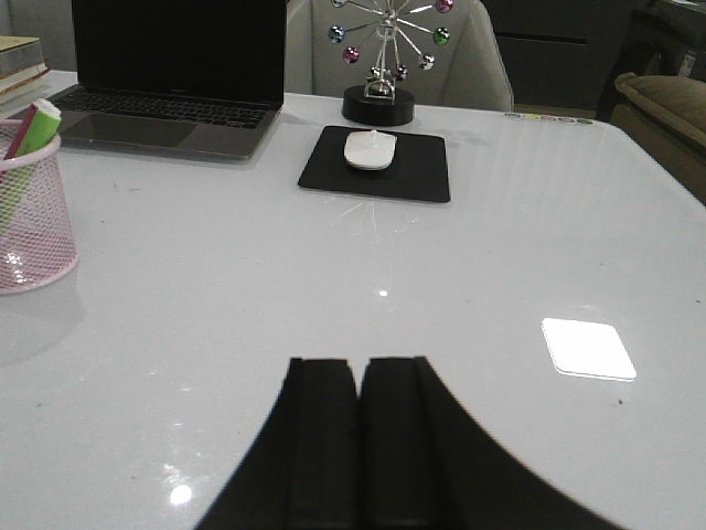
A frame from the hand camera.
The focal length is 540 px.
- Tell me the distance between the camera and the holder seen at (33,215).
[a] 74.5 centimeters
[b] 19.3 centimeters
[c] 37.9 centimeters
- [c]
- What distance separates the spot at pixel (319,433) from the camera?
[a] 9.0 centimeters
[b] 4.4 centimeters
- [a]
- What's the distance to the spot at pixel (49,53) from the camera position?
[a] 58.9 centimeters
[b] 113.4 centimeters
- [b]
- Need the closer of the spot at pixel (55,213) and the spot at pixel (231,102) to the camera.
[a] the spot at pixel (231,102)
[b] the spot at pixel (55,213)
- [b]
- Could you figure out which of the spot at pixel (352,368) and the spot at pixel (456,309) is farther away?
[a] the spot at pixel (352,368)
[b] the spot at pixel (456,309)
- [b]
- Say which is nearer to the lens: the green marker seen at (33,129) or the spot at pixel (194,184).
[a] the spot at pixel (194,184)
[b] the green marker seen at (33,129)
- [b]
